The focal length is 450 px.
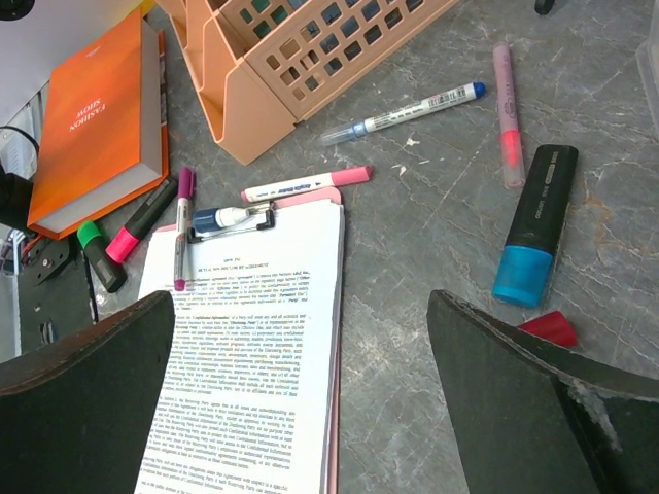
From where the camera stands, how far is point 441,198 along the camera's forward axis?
0.325 m

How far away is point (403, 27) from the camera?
37.6cm

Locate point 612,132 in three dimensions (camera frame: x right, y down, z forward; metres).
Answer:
(0.177, -0.072, 0.288)

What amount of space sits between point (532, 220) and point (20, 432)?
10.75 inches

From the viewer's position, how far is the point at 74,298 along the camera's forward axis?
476mm

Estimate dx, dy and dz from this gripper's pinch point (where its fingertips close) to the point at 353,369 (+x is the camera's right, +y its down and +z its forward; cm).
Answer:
(2.6, 6.8, 15.9)

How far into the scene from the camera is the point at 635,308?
24.9 centimetres

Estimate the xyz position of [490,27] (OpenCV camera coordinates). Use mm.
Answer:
(127, -174, 358)

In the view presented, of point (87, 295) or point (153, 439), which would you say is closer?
point (153, 439)

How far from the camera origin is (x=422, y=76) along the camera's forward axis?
0.371m

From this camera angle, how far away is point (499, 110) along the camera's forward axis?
319 mm

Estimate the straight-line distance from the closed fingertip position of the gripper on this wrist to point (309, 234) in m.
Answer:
0.211

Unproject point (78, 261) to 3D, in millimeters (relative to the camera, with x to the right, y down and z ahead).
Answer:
(-291, 17, 498)

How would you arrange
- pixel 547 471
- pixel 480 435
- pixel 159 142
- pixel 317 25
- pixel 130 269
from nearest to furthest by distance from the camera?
pixel 547 471 < pixel 480 435 < pixel 317 25 < pixel 130 269 < pixel 159 142

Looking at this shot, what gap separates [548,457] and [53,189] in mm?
554

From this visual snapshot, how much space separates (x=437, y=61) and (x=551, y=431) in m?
0.349

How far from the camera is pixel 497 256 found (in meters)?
0.292

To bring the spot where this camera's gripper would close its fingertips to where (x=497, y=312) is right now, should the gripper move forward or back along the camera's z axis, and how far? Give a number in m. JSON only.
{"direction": "forward", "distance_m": 0.131}

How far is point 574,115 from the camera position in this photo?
0.302 meters

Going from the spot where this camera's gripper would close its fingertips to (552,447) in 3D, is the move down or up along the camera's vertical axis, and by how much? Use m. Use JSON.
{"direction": "down", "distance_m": 0.017}

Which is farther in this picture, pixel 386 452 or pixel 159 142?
pixel 159 142

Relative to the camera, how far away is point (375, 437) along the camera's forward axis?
0.285 metres

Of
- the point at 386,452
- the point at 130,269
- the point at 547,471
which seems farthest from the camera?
the point at 130,269

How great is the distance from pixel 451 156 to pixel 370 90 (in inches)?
4.22

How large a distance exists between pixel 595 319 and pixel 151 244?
1.263ft

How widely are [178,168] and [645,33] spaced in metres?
0.414
